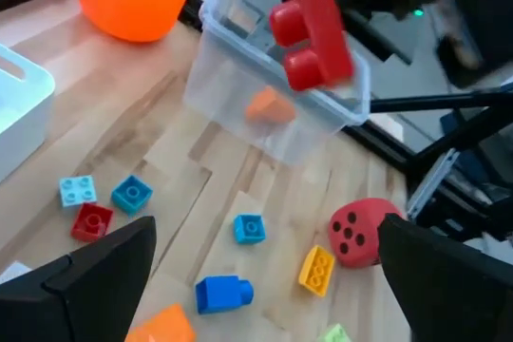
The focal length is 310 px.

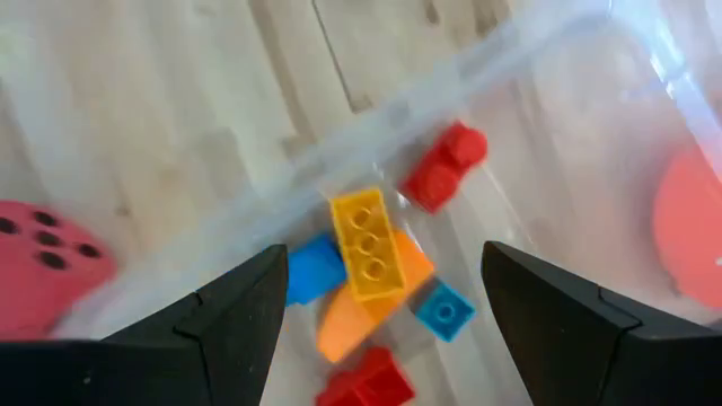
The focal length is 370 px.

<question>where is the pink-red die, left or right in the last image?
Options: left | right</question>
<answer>left</answer>
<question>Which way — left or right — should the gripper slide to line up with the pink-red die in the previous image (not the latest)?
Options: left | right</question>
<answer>right</answer>
